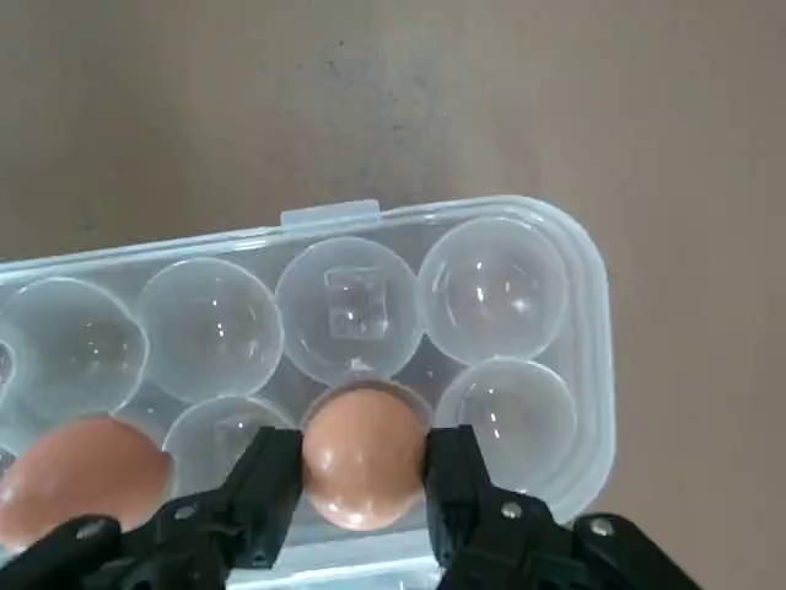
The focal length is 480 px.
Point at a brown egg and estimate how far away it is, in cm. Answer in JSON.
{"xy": [364, 452], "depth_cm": 12.2}
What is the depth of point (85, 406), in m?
0.167
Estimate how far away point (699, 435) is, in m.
0.192
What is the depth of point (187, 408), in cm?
16.6
